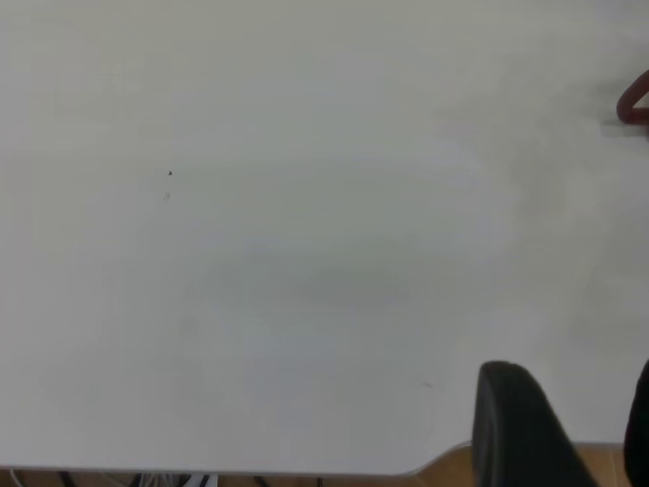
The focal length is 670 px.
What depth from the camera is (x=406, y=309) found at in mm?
499

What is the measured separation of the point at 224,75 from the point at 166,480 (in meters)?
0.852

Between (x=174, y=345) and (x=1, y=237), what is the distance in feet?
0.564

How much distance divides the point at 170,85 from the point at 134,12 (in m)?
0.097

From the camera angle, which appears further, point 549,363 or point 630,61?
point 630,61

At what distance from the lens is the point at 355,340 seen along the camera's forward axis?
1.604 feet

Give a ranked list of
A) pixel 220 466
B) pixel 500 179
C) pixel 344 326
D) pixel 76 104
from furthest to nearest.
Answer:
pixel 76 104 > pixel 500 179 > pixel 344 326 > pixel 220 466

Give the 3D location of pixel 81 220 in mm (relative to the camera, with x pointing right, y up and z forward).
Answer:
(-194, 18, 543)

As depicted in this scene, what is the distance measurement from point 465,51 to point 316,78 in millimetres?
135

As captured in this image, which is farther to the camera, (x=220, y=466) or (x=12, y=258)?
(x=12, y=258)

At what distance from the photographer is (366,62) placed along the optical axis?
0.608 meters

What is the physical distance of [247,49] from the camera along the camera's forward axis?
0.619 meters

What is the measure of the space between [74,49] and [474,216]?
1.281 ft

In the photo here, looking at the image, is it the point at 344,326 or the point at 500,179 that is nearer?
the point at 344,326

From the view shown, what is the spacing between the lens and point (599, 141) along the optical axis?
56.1cm

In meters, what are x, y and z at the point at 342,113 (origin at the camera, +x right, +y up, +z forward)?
(0.016, 0.112, 0.583)

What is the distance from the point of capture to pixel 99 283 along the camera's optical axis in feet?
1.696

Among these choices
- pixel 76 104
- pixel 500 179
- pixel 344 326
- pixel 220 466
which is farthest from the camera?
pixel 76 104

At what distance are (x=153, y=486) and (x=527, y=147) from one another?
95.3cm

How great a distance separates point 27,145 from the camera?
1.895 feet

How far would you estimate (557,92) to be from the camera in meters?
0.586

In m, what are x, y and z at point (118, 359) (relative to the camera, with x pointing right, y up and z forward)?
(-0.149, -0.084, 0.489)

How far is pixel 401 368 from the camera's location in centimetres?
47.9
